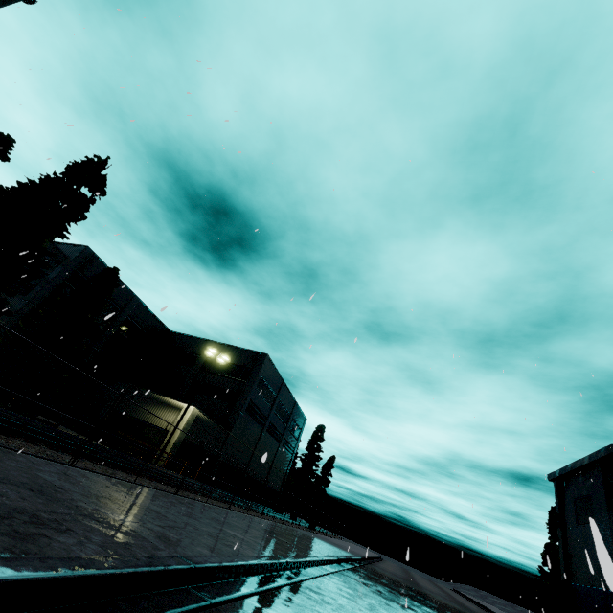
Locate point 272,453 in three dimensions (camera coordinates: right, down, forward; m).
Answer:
(-5.02, 21.71, 45.25)

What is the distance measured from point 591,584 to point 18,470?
46.8m

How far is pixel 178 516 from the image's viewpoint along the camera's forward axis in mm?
7301

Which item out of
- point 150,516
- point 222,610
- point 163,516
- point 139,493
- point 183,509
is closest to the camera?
point 222,610

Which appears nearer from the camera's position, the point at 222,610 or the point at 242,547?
the point at 222,610

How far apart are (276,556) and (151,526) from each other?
3.68 m

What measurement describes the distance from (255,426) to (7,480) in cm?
3683

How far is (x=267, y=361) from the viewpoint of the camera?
38.8 metres

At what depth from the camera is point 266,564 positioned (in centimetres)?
638

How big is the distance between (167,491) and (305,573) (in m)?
6.25

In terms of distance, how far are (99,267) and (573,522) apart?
5944 cm

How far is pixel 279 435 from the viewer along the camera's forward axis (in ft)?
153

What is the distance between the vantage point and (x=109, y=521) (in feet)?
14.8

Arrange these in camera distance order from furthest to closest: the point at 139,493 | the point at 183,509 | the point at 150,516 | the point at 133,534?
the point at 183,509 → the point at 139,493 → the point at 150,516 → the point at 133,534

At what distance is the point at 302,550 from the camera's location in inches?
450

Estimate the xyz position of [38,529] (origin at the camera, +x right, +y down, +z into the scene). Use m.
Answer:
(-2.77, 2.30, 3.17)

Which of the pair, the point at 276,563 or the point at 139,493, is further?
the point at 139,493

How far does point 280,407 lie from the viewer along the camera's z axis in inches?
1795

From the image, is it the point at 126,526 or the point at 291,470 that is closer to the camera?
the point at 126,526

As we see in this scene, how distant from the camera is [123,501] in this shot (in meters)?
6.30

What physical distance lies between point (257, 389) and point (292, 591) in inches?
1269

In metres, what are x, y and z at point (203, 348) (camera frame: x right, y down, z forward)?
(-13.86, 5.61, 41.25)

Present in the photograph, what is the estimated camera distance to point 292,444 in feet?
173
